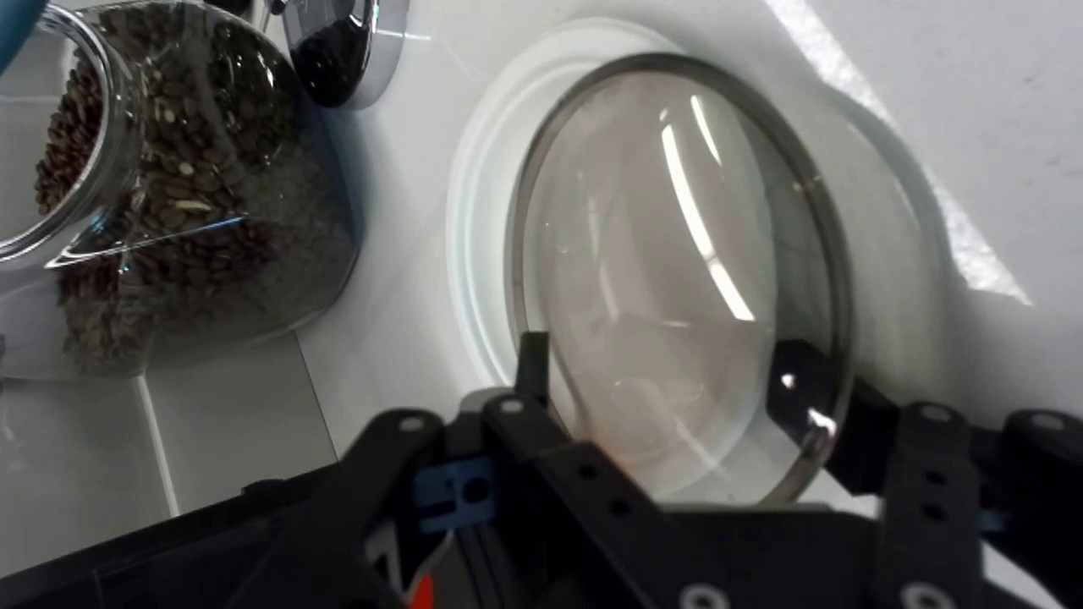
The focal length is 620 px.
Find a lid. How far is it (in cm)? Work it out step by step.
Position in the image: (678, 271)
Edges: (673, 55), (684, 491)
Size in the image = sqrt((684 - 673)^2 + (491 - 55)^2) = 436 px
Actual size: about 12.6 cm
Depth = focal length * actual size / size in the image = 620 * 12.6 / 436 = 17.9 cm
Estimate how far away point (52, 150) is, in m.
0.384
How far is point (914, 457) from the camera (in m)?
0.100
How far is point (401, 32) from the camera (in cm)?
29.2
